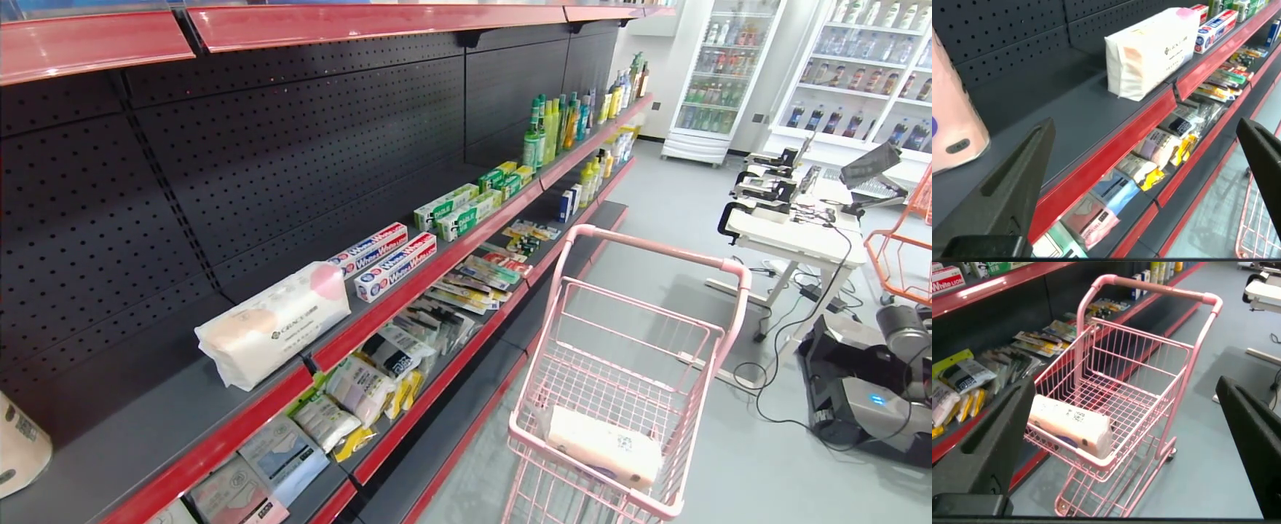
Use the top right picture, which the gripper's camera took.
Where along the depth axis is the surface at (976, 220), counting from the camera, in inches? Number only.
2.9
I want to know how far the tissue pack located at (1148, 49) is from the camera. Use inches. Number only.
14.2
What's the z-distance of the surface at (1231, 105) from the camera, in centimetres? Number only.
105.2
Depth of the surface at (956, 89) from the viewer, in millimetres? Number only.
312
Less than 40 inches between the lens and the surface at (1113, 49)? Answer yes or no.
Yes.
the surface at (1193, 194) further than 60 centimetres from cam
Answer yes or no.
Yes.
